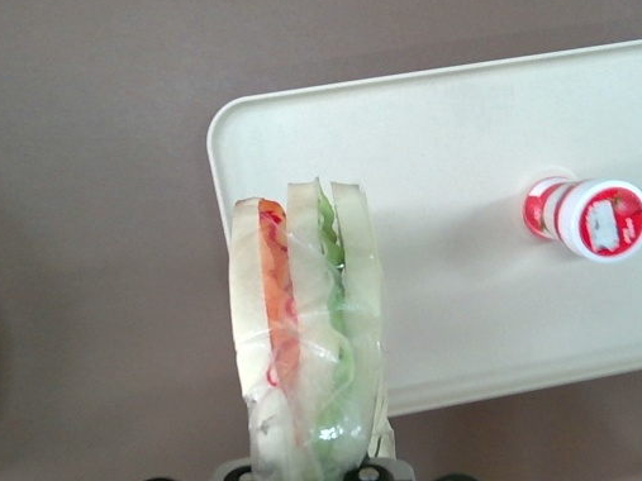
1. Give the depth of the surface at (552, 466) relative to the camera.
Around 16.4 inches.
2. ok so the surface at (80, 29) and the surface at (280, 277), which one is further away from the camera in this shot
The surface at (80, 29), I'd say.
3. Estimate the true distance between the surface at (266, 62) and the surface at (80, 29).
approx 5.1 inches
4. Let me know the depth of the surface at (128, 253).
14.9 inches from the camera.
